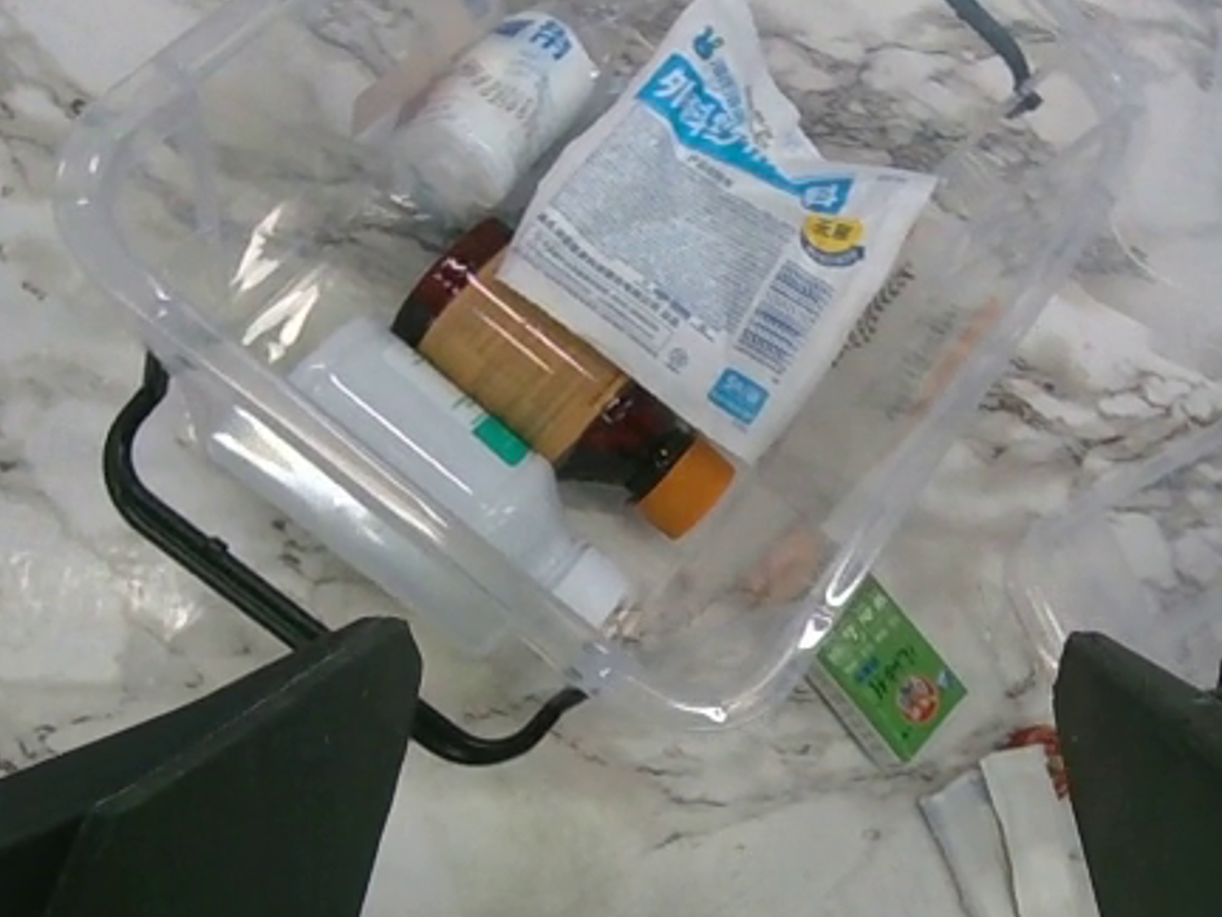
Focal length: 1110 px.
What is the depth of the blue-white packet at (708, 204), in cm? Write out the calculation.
Actual span ≈ 8.7 cm
Edges: (599, 119), (855, 319)
Apparent span = sqrt((855 - 599)^2 + (319 - 119)^2) = 325 px
Depth = focal length * actual span / apparent span = 1110 * 8.7 / 325 = 29.7 cm
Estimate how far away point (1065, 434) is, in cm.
41.6
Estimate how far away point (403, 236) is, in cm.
33.2
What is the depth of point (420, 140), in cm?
28.3
